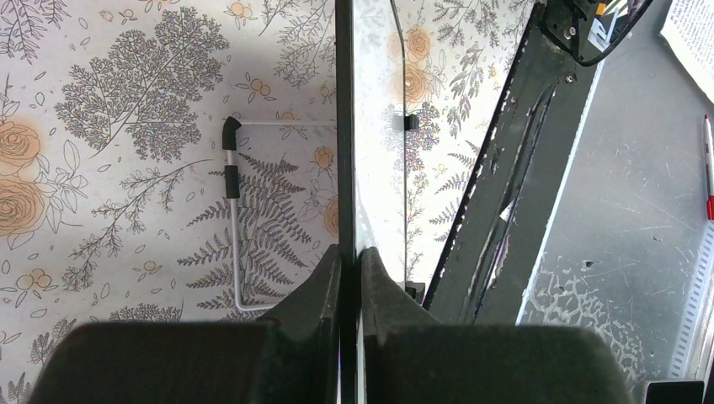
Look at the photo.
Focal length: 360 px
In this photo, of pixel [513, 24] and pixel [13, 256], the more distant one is pixel [513, 24].
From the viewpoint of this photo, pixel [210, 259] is 0.282 m away.
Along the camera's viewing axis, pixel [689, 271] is 0.557 m out.
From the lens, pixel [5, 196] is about 0.232 m away.
